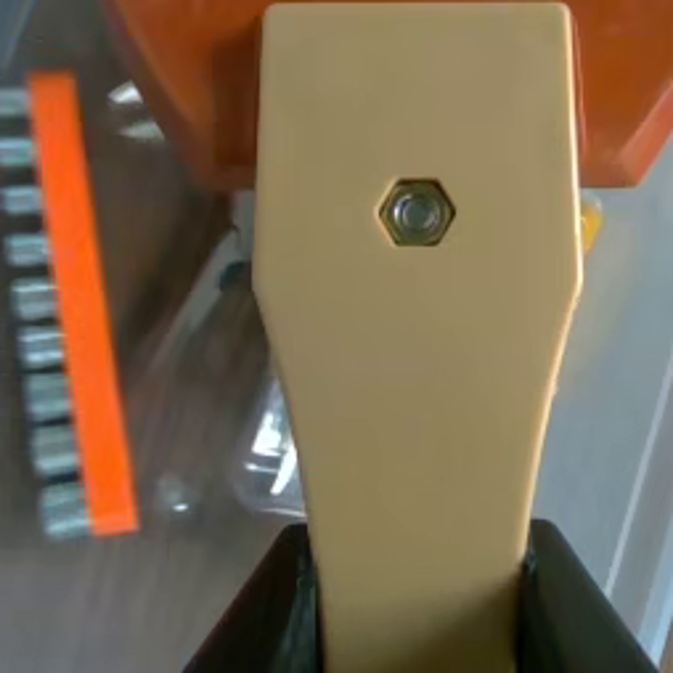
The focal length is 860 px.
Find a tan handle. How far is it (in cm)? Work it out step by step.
Position in the image: (414, 91)
Endpoints: (279, 369), (557, 369)
Span in the image = 557 - 279 = 278 px
Physical span: about 2.7 cm
Distance from the camera = focal length * physical span / span in the image = 860 * 2.7 / 278 = 8.4 cm
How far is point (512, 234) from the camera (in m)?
0.083
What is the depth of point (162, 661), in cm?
24.4
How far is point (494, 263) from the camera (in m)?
0.083
